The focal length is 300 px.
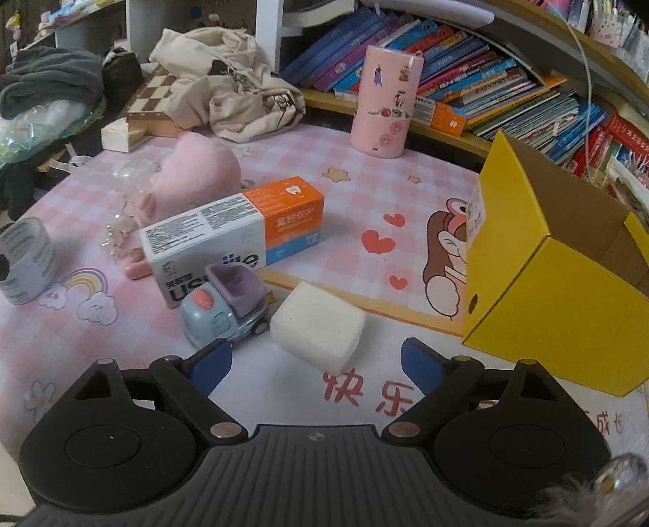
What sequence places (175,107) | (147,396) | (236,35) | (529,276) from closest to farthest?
(147,396)
(529,276)
(175,107)
(236,35)

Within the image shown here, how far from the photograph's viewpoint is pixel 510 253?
0.18 metres

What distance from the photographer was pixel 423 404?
6.5 cm

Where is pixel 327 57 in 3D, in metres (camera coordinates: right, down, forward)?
(0.027, -0.399, 0.468)

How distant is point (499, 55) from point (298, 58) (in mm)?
377

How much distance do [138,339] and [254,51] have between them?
1.488 ft

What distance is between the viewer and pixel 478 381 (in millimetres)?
71

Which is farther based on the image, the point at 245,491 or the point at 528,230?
the point at 528,230

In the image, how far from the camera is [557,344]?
17.4 cm

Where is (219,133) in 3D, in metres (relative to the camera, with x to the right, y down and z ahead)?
(-0.145, -0.213, 0.424)

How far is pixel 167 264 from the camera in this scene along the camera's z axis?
188 mm

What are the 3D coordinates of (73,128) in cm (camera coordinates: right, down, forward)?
(-42.4, -25.2, 36.8)

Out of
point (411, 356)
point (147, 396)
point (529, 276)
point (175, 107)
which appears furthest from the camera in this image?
point (175, 107)

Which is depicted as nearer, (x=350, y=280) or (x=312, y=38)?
(x=350, y=280)

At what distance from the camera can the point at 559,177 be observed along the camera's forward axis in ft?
0.87

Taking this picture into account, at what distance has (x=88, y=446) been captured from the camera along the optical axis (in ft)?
0.13

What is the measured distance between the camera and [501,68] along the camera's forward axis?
366 millimetres

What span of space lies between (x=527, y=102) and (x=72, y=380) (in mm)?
736

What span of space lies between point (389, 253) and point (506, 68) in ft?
1.44

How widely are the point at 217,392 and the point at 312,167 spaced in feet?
0.97

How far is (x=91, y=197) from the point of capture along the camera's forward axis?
0.31 meters

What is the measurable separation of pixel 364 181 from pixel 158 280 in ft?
0.90

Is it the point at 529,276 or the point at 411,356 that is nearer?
the point at 411,356
